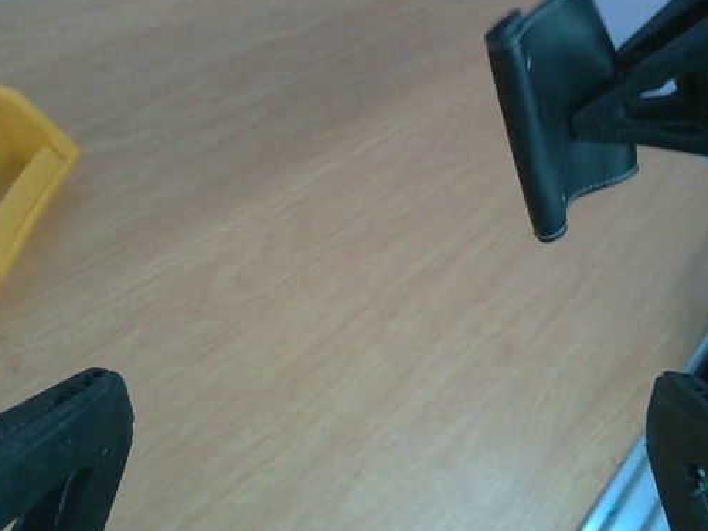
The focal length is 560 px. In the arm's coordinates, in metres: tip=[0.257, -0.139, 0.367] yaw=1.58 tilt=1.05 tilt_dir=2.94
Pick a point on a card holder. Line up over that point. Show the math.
Card holder: at (558, 111)
Where the gripper would land: (215, 509)
Offset right in the image ≈ 0.108 m
Offset up in the image ≈ 0.154 m
Image right, in the arm's axes = (cos(yaw), sin(yaw)) = (cos(1.58), sin(1.58)) = (-0.009, 1.000)
Image up, in the arm's axes = (-sin(yaw), cos(yaw)) = (-1.000, -0.009)
Move = offset right · image right + offset up · image up = 0.108 · (-0.009, 1.000) + 0.154 · (-1.000, -0.009) = (-0.155, 0.107) m
Goal = tip + move = (0.257, -0.139) + (-0.155, 0.107) = (0.102, -0.032) m
Length of the move = √((-0.155)² + 0.107²) = 0.188 m
Already lined up (within 0.02 m)? 0.188 ≥ 0.02, so no
